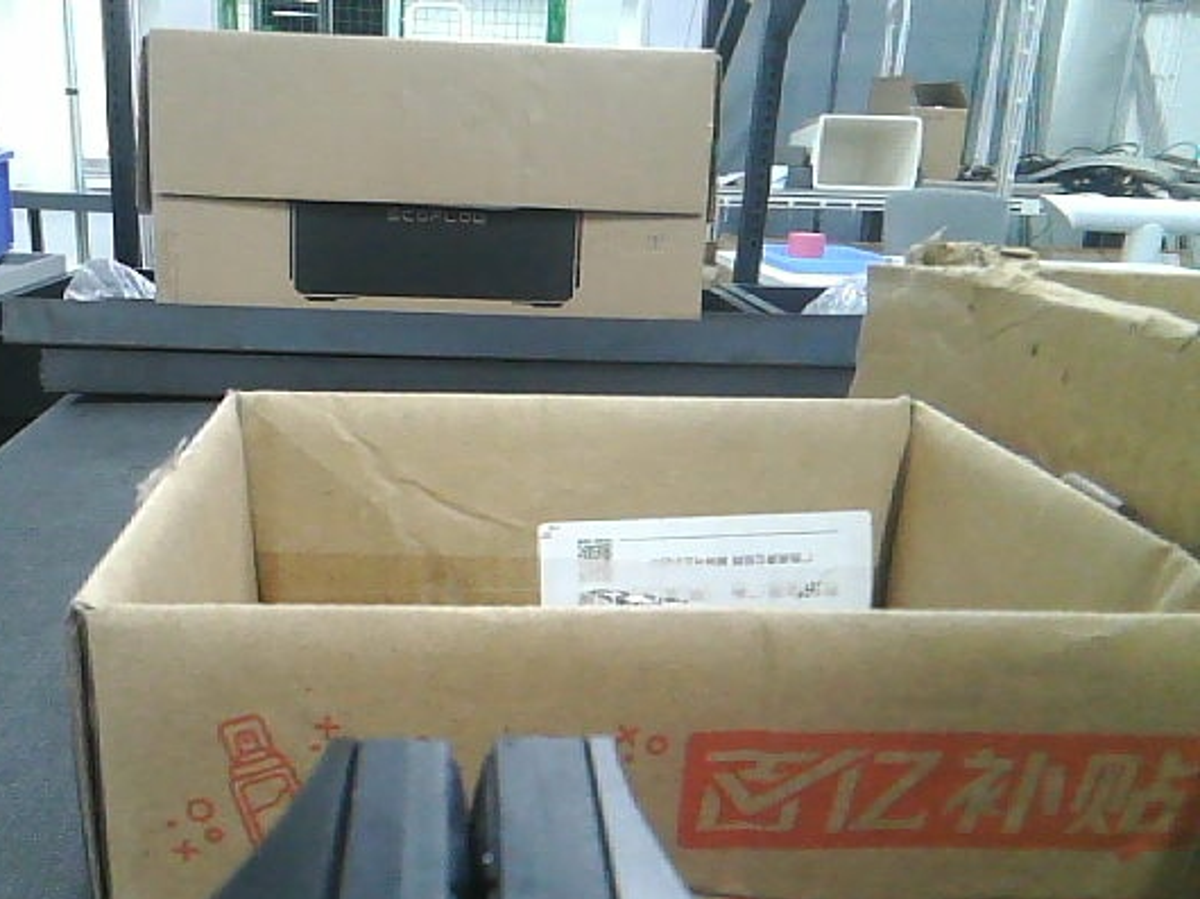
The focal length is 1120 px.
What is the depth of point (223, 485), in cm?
29.3
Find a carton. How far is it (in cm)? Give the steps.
Location: (331, 170)
Edges: (150, 164), (706, 188)
Apparent size = √((706 - 150)² + (188 - 164)²) = 557 px
True size ≈ 47.6 cm
Distance from the camera = focal length · true size / apparent size = 1120 · 47.6 / 557 = 95.7 cm
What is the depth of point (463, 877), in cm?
8.2
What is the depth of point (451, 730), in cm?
20.2
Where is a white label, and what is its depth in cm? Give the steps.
Location: (764, 560)
Edges: (540, 559), (870, 559)
Apparent size = 870 - 540 = 330 px
True size ≈ 10.6 cm
Distance from the camera = focal length · true size / apparent size = 1120 · 10.6 / 330 = 36.0 cm
